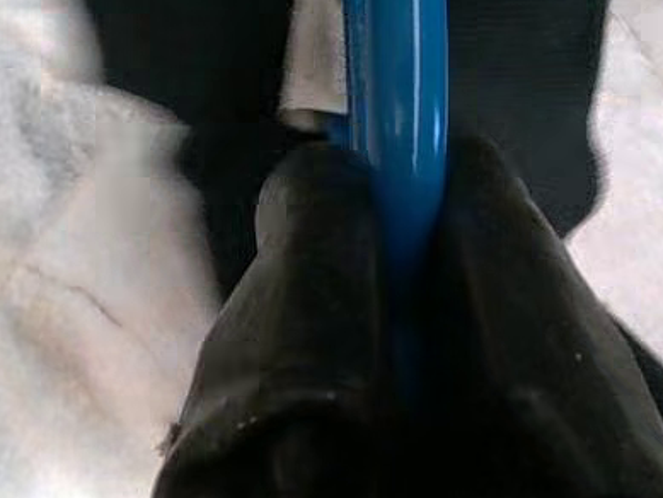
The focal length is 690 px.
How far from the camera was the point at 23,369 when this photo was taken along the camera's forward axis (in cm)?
59.4

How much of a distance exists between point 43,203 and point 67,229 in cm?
2.9

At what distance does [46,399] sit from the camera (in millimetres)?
596

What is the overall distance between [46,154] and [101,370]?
191 millimetres

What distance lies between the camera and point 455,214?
70 millimetres

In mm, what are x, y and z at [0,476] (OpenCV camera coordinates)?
(-275, 190, 588)

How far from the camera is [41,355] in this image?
0.60 m

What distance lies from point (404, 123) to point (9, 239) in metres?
0.59

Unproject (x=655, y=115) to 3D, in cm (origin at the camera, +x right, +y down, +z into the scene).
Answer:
(33.7, -13.9, 69.8)

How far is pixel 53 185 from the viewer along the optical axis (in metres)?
0.60

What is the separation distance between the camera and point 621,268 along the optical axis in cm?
69.6

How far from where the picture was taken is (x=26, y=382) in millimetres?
594

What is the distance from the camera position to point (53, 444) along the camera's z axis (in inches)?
23.43

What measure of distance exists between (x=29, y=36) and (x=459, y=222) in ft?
2.04

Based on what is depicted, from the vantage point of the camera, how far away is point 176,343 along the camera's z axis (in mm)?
611

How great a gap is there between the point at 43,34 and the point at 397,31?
609 millimetres

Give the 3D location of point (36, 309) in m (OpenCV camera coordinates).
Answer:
(-0.249, 0.051, 0.597)

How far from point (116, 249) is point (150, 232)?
0.105ft
